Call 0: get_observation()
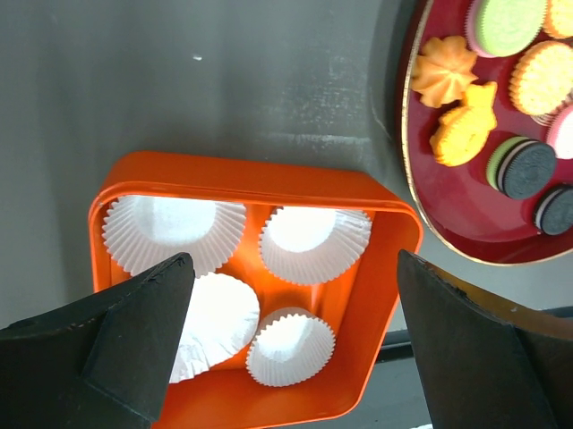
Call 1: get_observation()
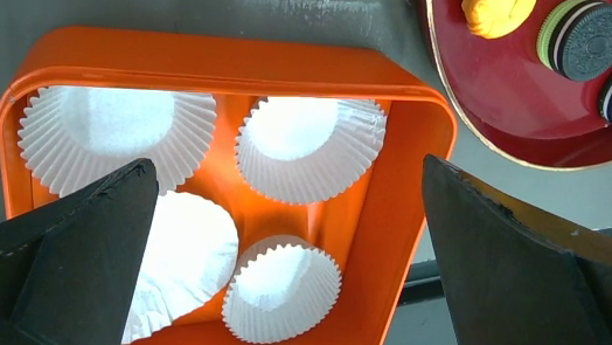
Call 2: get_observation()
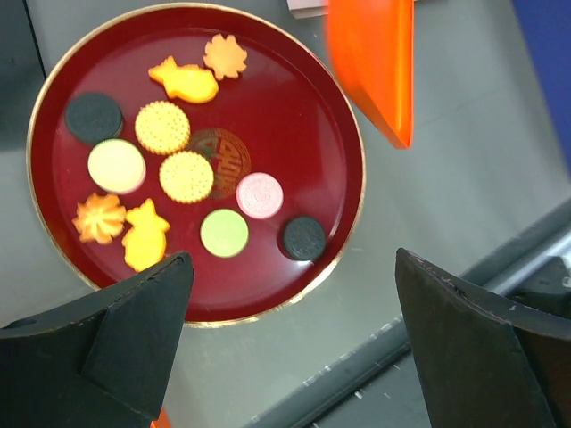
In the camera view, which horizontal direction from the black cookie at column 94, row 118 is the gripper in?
Right
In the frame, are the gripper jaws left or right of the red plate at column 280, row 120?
Right
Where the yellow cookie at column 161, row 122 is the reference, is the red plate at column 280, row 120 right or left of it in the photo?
Right
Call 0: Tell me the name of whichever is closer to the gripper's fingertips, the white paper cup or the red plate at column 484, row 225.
The white paper cup
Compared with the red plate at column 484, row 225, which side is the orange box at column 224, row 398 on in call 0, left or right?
Left
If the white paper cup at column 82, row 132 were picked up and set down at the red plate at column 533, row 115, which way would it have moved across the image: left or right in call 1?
Right
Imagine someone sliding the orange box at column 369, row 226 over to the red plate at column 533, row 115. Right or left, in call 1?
Right
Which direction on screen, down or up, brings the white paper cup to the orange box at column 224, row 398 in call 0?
Down
